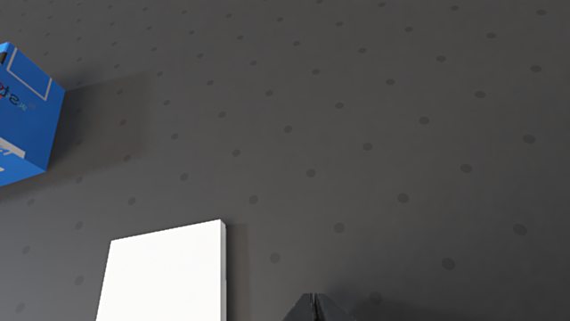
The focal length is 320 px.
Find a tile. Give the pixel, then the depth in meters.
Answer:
(167, 276), 0.153 meters

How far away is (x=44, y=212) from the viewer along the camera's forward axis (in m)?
0.201

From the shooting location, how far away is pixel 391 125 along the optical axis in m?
0.177

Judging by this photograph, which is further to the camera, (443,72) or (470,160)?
(443,72)

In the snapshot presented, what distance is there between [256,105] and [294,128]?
0.034m

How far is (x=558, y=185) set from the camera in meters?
0.142

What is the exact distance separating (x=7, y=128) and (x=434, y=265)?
25.4 cm

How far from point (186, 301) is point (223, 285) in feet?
0.057

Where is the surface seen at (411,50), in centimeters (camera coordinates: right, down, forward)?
(8.1, -7.0, 20.3)

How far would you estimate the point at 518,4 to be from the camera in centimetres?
20.3

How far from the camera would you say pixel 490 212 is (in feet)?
0.468

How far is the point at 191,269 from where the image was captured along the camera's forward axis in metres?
0.152

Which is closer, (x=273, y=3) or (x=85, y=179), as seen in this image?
(x=85, y=179)

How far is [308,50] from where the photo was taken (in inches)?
8.82

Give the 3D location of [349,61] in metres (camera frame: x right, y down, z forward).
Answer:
(0.042, -0.065, 0.209)

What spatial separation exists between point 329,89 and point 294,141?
0.043 meters

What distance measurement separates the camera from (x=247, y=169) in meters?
0.183
